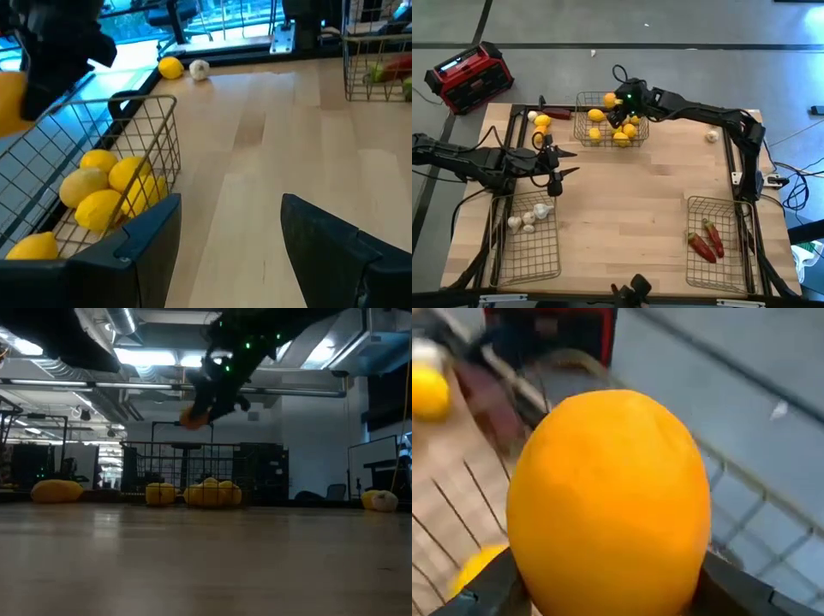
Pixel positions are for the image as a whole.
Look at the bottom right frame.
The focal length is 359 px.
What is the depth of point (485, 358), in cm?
42.0
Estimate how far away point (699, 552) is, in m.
0.085
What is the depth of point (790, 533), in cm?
34.9
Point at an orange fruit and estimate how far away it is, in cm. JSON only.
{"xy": [609, 522], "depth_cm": 7.7}
